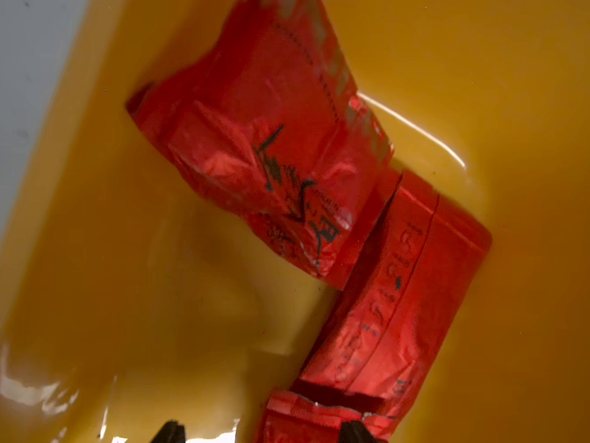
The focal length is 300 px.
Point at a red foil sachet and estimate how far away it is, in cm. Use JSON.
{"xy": [261, 124], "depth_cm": 8.1}
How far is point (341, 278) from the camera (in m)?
0.118
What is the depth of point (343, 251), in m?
0.114
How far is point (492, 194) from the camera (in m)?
0.133
